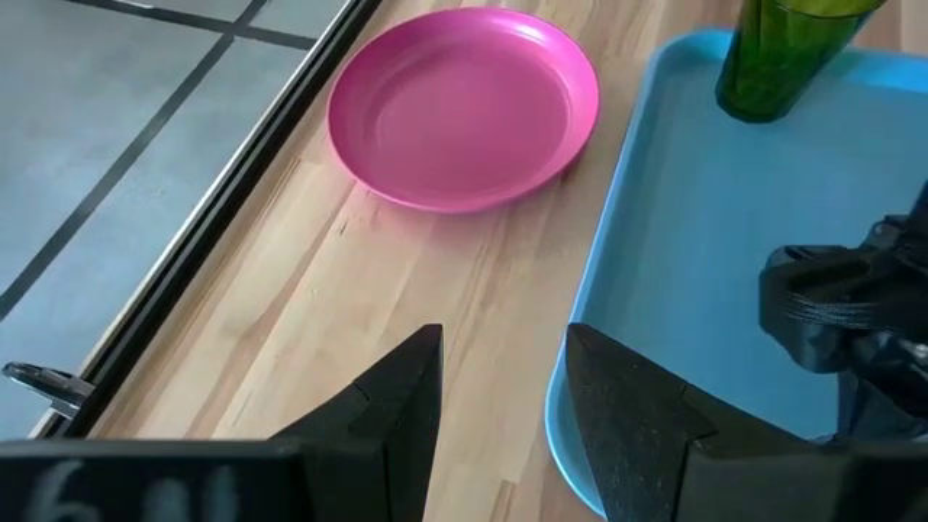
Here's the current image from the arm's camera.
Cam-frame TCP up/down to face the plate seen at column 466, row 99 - Up
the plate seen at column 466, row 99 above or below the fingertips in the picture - Above
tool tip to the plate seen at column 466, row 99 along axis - 39.9 centimetres
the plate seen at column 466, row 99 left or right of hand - Left
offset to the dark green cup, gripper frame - 23.1 centimetres right, 9.9 centimetres up and 28.7 centimetres forward
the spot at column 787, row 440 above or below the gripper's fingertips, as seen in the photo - Below
